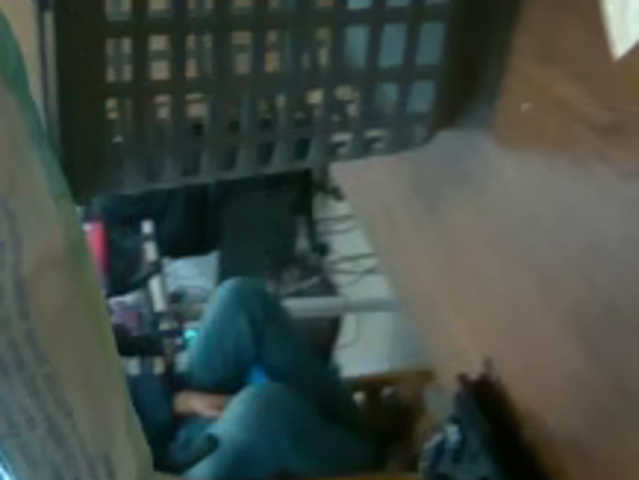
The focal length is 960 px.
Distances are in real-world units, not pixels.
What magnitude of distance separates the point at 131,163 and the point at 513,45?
237mm

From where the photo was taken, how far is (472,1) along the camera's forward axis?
0.596 m

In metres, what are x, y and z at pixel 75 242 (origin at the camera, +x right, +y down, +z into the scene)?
(-0.024, 0.000, 0.093)

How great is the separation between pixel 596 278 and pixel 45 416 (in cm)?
47.2

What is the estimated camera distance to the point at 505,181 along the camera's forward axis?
625mm

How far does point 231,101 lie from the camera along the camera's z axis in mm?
568

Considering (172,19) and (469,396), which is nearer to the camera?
(172,19)

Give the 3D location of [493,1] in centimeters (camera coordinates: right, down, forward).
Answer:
(9.6, -13.9, 60.4)

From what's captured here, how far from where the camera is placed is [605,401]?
0.525 m

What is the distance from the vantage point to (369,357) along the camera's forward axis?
3207mm

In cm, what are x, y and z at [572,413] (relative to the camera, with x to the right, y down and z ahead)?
(12.8, 9.2, 55.3)

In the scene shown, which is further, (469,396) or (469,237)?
(469,237)

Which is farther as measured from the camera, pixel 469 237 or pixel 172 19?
pixel 469 237

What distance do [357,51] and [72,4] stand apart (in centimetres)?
17.2

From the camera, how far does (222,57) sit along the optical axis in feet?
1.807

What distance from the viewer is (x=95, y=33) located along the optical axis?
51.3 centimetres

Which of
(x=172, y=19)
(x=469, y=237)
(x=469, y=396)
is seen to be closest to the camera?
(x=172, y=19)

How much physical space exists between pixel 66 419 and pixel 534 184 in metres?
0.527

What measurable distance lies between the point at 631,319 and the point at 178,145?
25.3 cm

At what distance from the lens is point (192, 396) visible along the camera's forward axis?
218.0cm

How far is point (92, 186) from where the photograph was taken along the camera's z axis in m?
0.560

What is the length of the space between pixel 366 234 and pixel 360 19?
340 millimetres

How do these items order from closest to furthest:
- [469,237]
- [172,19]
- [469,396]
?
[172,19]
[469,396]
[469,237]
